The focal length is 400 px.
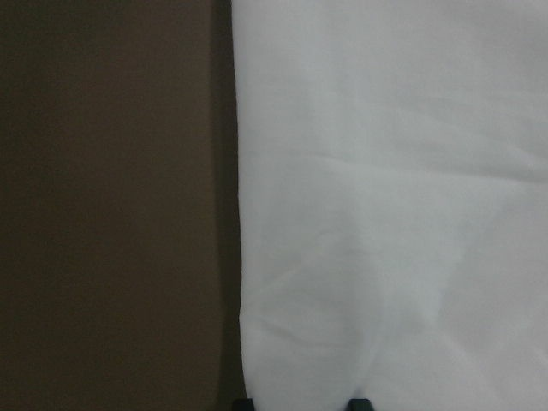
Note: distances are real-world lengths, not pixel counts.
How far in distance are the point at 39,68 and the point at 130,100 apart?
36mm

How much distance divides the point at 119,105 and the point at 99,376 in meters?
0.110

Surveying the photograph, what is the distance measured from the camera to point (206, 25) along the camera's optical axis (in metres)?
0.169

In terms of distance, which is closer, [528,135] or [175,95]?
[175,95]

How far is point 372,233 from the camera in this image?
0.182 meters

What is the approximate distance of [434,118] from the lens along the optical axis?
0.191 meters

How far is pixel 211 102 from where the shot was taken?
17.0 cm

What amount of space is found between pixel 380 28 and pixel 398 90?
29 mm

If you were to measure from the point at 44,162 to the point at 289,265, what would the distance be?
0.353 feet

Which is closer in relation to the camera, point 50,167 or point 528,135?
point 50,167

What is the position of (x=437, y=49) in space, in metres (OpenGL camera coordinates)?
(0.078, 0.076, -0.190)

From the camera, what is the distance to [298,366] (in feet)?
0.547

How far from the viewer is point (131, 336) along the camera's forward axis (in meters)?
0.162

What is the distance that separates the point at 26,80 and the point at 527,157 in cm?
22.9

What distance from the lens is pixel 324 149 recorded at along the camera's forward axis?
17.7 cm

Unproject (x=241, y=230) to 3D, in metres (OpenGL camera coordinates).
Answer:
(-0.014, -0.010, -0.172)

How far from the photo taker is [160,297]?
0.165 m

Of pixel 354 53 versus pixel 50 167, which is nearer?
pixel 50 167

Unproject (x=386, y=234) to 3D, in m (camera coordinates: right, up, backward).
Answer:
(0.052, -0.012, -0.185)

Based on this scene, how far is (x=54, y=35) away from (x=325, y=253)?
142 millimetres

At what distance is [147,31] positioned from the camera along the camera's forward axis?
0.535 feet
